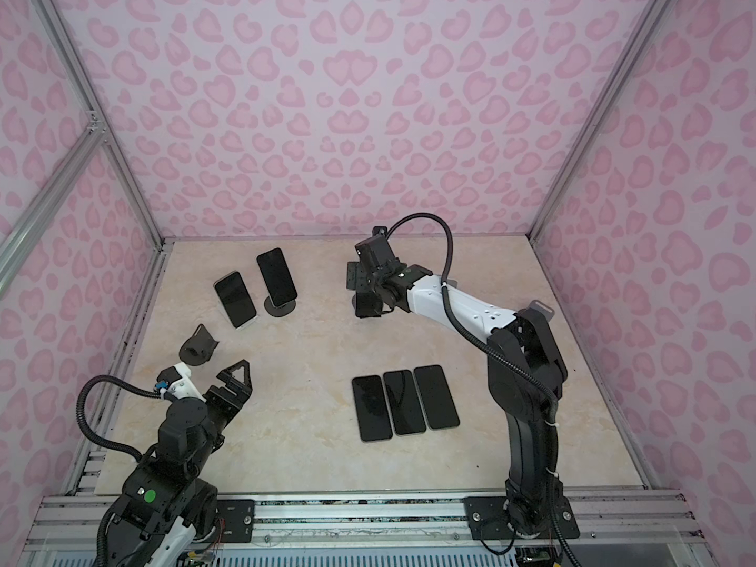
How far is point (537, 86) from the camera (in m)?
0.915
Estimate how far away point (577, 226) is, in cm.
108.1
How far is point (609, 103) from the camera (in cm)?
91.4
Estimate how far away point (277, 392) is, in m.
0.915
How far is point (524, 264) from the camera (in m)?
1.179
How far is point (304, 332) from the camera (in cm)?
101.9
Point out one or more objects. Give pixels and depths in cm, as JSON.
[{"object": "silver smartphone on round stand", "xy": [277, 278], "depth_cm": 98.7}, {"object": "dark round front phone stand", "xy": [198, 350], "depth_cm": 92.2}, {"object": "dark round stand", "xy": [280, 310], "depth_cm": 104.9}]
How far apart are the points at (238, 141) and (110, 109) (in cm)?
30.2
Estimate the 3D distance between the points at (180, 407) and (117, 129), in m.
0.744
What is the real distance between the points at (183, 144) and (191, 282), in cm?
37.4
